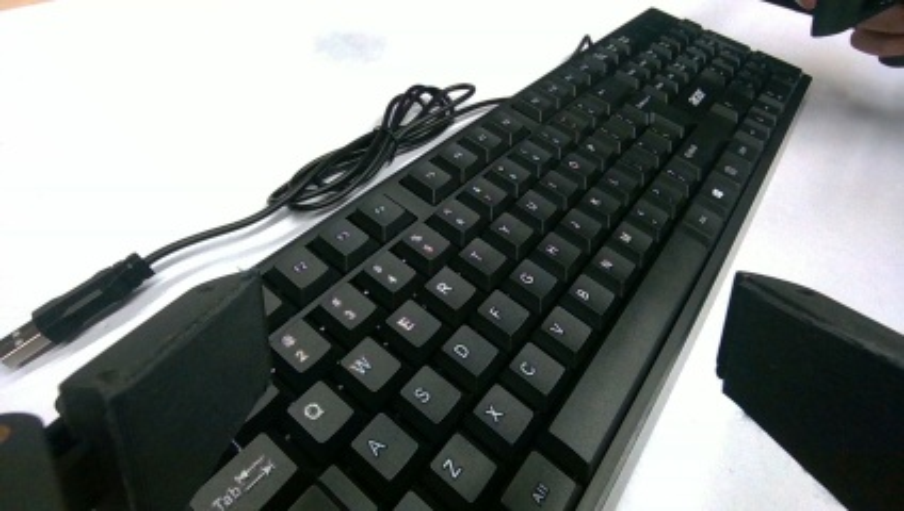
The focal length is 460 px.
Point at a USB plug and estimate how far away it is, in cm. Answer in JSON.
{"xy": [71, 314], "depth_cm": 14.6}
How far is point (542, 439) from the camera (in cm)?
13.1
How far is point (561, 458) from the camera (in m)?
0.130
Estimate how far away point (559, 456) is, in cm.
13.0
